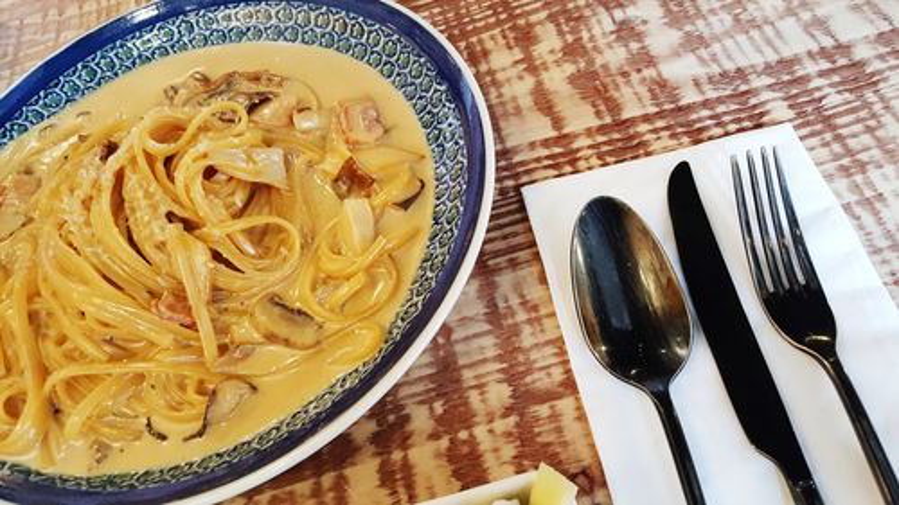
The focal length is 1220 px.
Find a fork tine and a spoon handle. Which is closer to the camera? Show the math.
Fork tine: pixel (795, 229), depth: about 43.3 cm
Spoon handle: pixel (678, 448), depth: about 39.3 cm
Comparison: 39.3 < 43.3
Closer to the camera: spoon handle
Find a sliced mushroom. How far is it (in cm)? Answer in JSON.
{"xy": [223, 403], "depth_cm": 42.3}
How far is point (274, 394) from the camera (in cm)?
42.8
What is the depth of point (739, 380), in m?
0.408
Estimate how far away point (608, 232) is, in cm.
44.4
